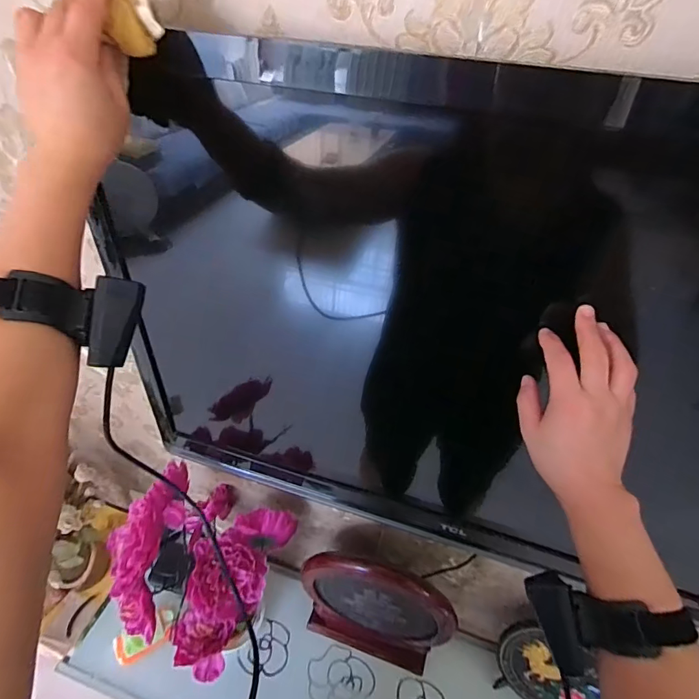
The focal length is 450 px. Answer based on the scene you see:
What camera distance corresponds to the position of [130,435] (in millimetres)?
944

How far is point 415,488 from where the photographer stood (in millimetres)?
1234

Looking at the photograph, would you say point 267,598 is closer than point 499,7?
No

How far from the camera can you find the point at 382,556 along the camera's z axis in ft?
2.893

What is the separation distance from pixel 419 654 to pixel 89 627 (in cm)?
68.8

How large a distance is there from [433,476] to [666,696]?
91.8cm

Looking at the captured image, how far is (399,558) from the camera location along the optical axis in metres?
0.867

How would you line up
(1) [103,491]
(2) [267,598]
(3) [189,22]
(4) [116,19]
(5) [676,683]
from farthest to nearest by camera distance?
(1) [103,491], (2) [267,598], (3) [189,22], (4) [116,19], (5) [676,683]

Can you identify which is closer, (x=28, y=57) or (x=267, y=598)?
(x=28, y=57)

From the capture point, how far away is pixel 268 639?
0.935 meters

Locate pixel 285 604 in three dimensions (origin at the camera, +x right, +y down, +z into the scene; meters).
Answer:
(-0.140, 0.559, 0.981)

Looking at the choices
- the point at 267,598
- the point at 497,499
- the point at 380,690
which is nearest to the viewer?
the point at 380,690

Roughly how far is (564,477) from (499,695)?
783 mm

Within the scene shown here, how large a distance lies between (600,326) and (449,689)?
0.862 m

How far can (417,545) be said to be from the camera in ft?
2.745

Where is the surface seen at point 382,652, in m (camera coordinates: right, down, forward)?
(0.070, 0.635, 0.940)

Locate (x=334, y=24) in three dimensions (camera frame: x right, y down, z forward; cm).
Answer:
(-1.3, -27.9, 38.6)

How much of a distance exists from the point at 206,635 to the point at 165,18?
844mm

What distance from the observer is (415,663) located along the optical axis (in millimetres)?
922

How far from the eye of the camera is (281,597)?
987 mm

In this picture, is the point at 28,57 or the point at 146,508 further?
the point at 146,508

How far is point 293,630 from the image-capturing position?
0.951 m

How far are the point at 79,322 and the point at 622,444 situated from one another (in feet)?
1.465
